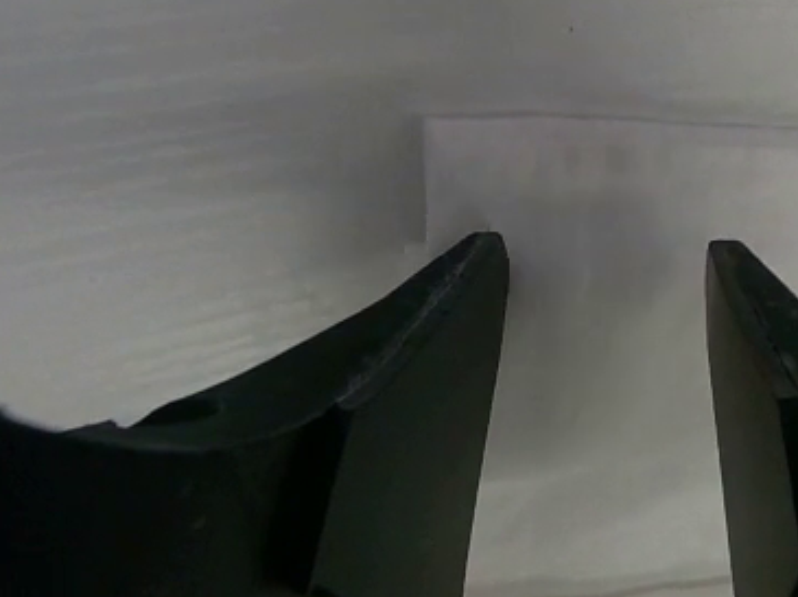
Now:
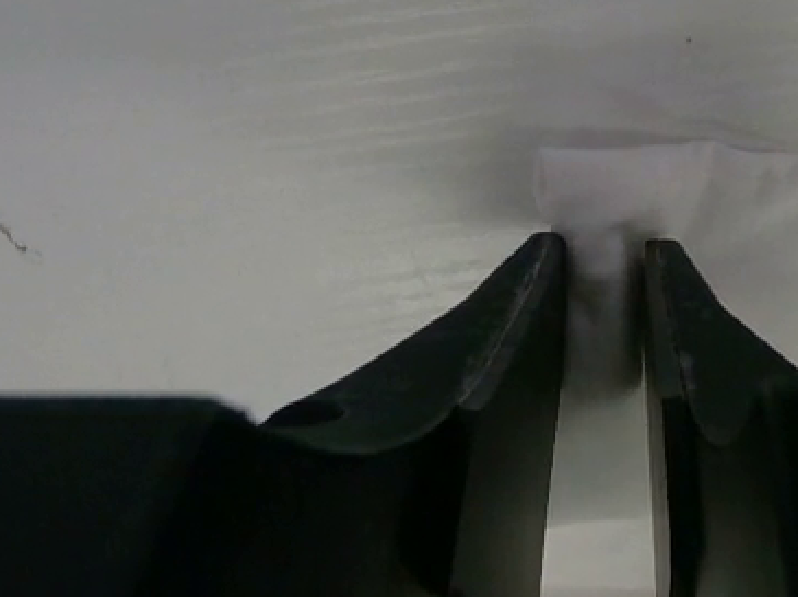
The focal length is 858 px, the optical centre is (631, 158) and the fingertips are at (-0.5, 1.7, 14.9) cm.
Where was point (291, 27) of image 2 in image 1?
[160, 13]
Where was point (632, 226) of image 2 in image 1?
[521, 197]
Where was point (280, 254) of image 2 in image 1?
[139, 263]
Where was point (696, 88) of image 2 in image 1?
[578, 67]
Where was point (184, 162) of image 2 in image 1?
[28, 164]
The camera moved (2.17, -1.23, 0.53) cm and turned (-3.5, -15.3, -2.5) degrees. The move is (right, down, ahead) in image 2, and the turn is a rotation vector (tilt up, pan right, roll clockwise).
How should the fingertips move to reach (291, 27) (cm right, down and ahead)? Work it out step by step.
Match in image 1: (160, 13)
Lens distortion: small
Corrected for the turn = (160, 13) rotated by (3.5, 15.3, 2.5) degrees = (429, -39)
Disparity in x = 429 - 291 = 138 px
Pixels from centre = 429 - 631 = -202 px
Depth = (focal length · move right - pixels from centre · move ahead) / disparity = (858 · 2.17 - (-202) · 0.53) / 138 = (1861.86 - (-107.06)) / 138 = 1968.92 / 138 = 14.3 cm
Right of the camera = (x - centre x) · depth / focal length = (291 - 631) · 14.3 / 858 = -5.7 cm
Down from the camera = (y - centre y) · depth / focal length = (27 - 158) · 14.3 / 858 = -2.2 cm
From the fingertips = (right, down, depth) - fingertips = (-5.7, -2.2, 14.3) - (-0.5, 1.7, 14.9) = (-5.2, -3.9, -0.6) cm
Between the fingers? no
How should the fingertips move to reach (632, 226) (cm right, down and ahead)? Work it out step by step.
Match in image 1: (521, 197)
Lens distortion: small
Corrected for the turn = (521, 197) rotated by (3.5, 15.3, 2.5) degrees = (751, 144)
Disparity in x = 751 - 632 = 119 px
Pixels from centre = 751 - 631 = 120 px
Depth = (focal length · move right - pixels from centre · move ahead) / disparity = (858 · 2.17 - 120 · 0.53) / 119 = (1861.86 - 63.6) / 119 = 1798.26 / 119 = 15.1 cm
Right of the camera = (x - centre x) · depth / focal length = (632 - 631) · 15.1 / 858 = 0.0 cm
Down from the camera = (y - centre y) · depth / focal length = (226 - 158) · 15.1 / 858 = 1.2 cm
From the fingertips = (right, down, depth) - fingertips = (0.0, 1.2, 15.1) - (-0.5, 1.7, 14.9) = (0.5, -0.5, 0.2) cm
Between the fingers? yes
